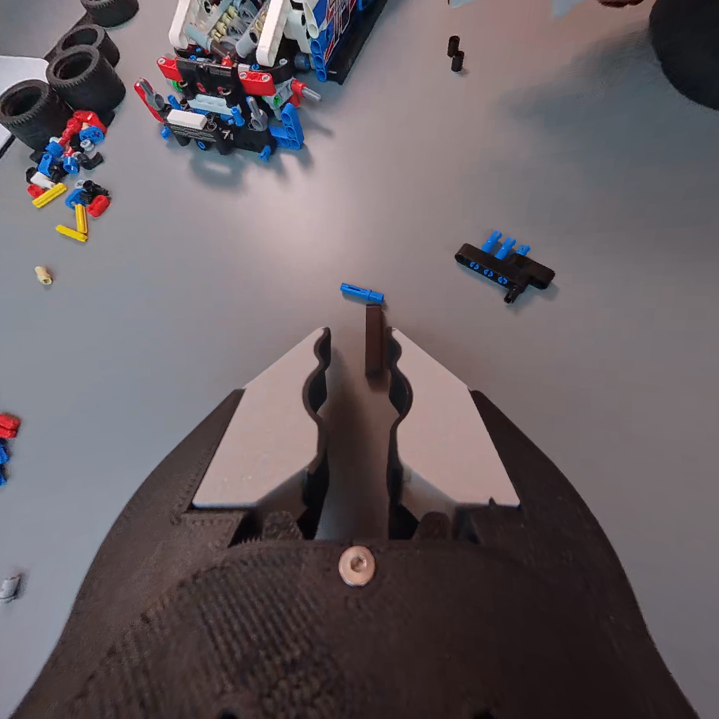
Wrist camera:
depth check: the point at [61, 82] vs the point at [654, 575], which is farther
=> The point at [61, 82]
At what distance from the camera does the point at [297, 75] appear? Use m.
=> About 0.222 meters
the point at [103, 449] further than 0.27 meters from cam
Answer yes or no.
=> No
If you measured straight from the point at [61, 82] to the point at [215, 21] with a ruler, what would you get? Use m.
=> About 0.121 meters
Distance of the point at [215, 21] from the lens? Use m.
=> About 0.192 meters
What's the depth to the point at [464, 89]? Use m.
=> About 0.201 meters
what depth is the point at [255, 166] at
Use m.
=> About 0.201 meters
